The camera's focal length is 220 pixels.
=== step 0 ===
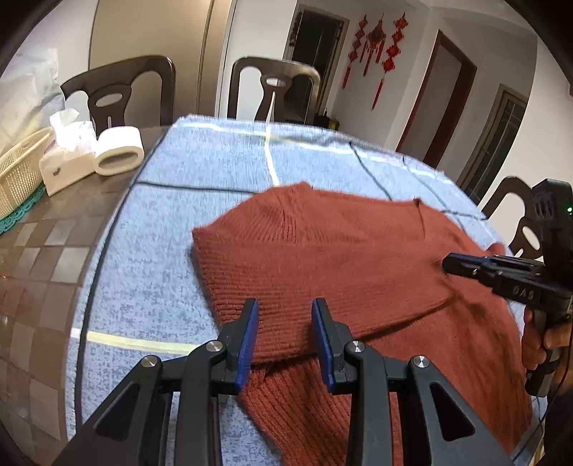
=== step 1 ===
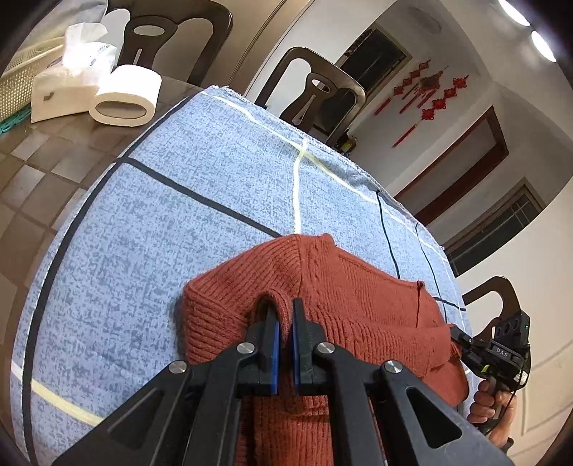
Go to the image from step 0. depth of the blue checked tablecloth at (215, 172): 23.6 cm.
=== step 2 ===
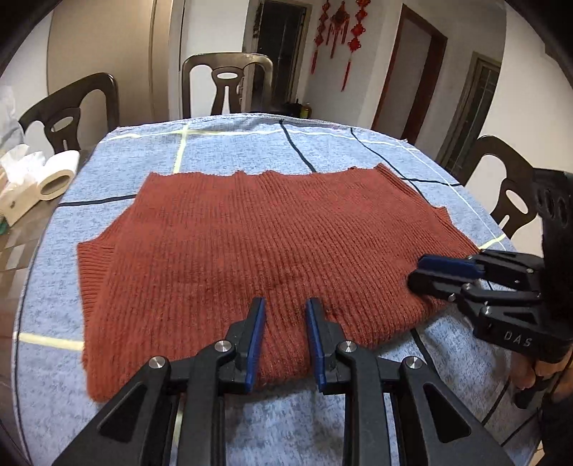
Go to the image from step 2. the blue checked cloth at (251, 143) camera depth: 29.8 cm.
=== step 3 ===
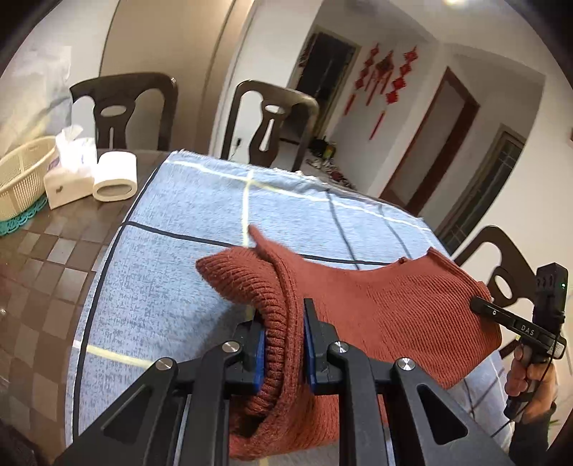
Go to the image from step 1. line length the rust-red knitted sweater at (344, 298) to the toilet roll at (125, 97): 28.7 cm.
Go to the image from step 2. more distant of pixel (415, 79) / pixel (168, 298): Pixel (415, 79).
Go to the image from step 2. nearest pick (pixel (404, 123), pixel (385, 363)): Pixel (385, 363).
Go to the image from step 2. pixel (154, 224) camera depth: 15.1 cm.
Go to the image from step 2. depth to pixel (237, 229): 16.0 cm.
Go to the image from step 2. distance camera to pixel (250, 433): 8.5 cm.
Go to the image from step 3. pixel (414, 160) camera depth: 245.0 cm.
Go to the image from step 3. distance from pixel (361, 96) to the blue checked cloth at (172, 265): 329.3 cm.
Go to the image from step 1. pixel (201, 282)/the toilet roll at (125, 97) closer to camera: Pixel (201, 282).
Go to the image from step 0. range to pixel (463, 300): 17.7 cm.
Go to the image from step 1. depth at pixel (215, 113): 20.9 cm.
